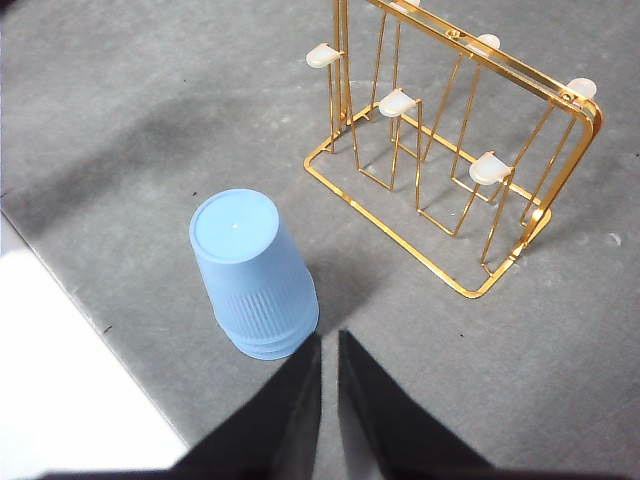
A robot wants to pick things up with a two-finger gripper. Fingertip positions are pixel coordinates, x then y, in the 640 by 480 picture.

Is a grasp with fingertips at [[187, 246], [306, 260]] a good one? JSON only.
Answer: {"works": true}

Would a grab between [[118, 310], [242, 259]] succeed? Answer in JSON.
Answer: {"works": false, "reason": "finger_hits_object"}

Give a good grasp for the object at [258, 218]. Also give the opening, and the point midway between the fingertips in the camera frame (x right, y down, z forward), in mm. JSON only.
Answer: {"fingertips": [[190, 288], [306, 235]], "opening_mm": 82, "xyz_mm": [-51, 15, 296]}

